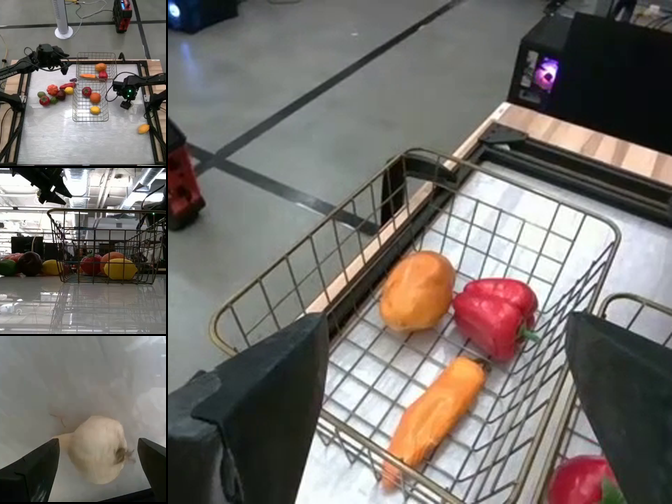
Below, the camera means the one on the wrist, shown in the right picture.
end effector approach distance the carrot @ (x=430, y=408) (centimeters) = 19.9
